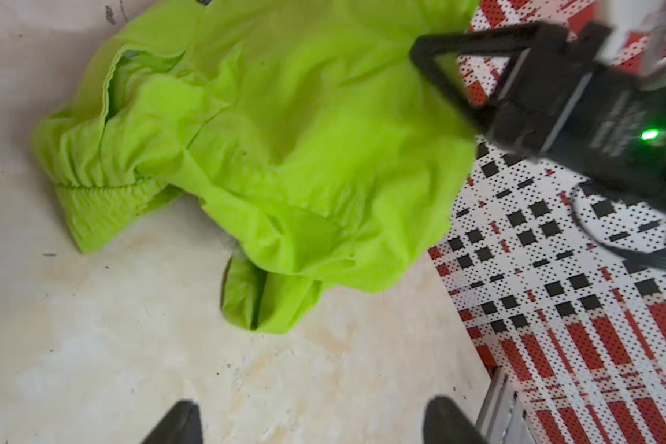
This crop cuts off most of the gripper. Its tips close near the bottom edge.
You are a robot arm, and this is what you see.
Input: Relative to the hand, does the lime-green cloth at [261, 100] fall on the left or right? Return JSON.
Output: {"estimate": "left"}
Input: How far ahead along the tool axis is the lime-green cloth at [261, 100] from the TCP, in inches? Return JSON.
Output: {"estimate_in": 7.8}
